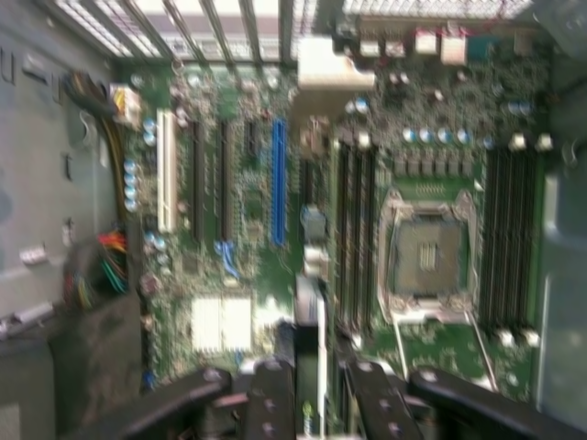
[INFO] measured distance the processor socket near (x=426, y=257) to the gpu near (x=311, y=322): 17.9 centimeters
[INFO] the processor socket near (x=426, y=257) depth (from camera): 27.9 centimeters
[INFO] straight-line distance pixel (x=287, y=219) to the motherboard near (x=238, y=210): 3.7 centimeters
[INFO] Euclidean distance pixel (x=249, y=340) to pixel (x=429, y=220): 16.6 centimeters
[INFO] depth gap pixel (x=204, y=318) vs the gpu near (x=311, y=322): 14.7 centimeters
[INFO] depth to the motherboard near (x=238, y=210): 27.3 centimeters
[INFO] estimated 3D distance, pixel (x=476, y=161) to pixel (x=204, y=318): 24.1 centimeters
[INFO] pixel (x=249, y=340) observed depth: 27.6 centimeters
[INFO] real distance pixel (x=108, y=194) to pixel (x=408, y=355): 25.9 centimeters
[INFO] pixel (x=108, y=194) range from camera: 25.9 centimeters
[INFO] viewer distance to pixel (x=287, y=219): 27.4 centimeters
